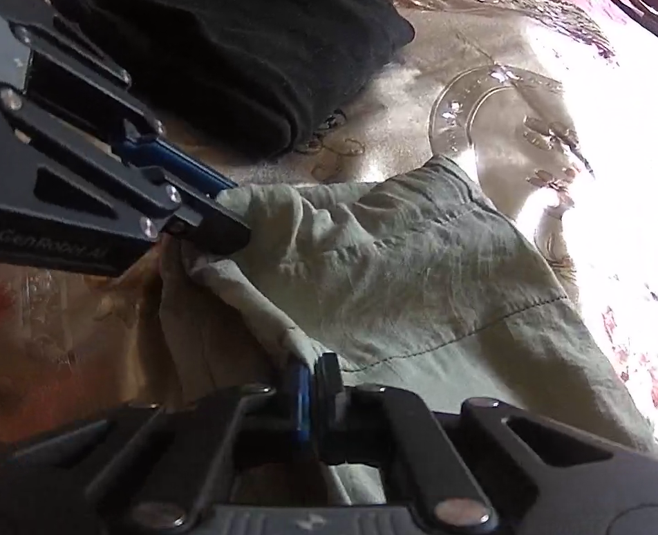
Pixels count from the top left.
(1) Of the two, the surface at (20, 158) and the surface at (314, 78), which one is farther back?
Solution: The surface at (314, 78), I'd say.
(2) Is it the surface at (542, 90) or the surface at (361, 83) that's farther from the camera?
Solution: The surface at (542, 90) sits farther back.
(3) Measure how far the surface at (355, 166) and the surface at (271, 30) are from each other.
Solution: 12.0 centimetres
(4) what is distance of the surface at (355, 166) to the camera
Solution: Estimated at 29.4 centimetres.
